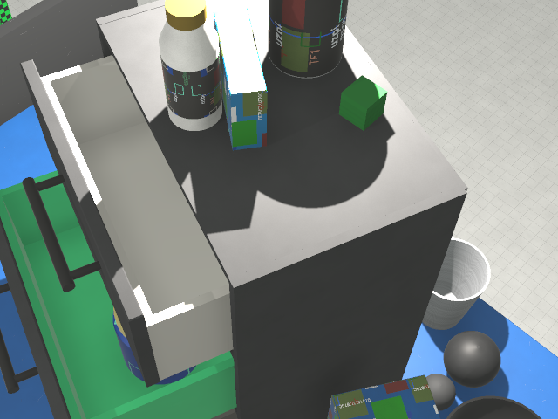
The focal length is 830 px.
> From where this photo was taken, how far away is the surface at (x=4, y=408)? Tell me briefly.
Approximately 974 millimetres.
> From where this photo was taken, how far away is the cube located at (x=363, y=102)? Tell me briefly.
Approximately 673 millimetres.
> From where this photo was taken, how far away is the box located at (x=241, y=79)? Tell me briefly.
Approximately 631 millimetres.
